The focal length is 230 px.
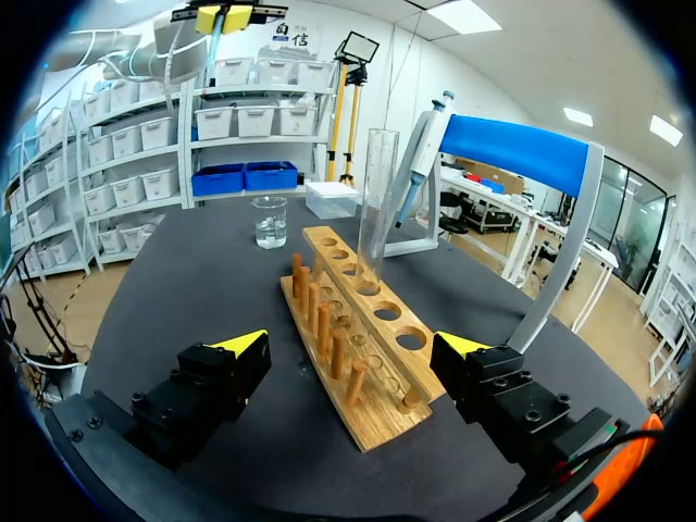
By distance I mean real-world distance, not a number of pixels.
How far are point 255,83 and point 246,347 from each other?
2.023m

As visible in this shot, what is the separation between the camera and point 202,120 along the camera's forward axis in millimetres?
1156

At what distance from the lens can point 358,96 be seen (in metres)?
1.715

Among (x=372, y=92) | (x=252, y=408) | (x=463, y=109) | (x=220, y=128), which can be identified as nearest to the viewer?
(x=252, y=408)

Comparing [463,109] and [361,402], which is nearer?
[361,402]

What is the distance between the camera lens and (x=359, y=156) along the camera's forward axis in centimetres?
244.5

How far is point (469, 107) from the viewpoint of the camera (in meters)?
2.697

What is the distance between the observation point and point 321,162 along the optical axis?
2.212 metres

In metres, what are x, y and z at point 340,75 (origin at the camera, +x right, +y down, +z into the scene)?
(-0.090, -1.344, 1.351)

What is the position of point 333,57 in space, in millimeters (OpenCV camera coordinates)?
(-202, -2038, 1725)

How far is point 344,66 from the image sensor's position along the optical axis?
1.309 metres

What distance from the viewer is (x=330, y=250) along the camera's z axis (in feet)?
0.797

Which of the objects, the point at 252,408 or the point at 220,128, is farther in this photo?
the point at 220,128

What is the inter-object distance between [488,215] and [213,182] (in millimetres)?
3322

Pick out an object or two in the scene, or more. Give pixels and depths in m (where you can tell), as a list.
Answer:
- tip box (333, 199): 0.543 m
- wooden rack (360, 375): 0.136 m
- pipette (425, 148): 0.290 m
- clear test tube (375, 195)

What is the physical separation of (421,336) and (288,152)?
2.324 meters

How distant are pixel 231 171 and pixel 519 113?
5328 mm

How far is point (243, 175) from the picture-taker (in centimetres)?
153.4
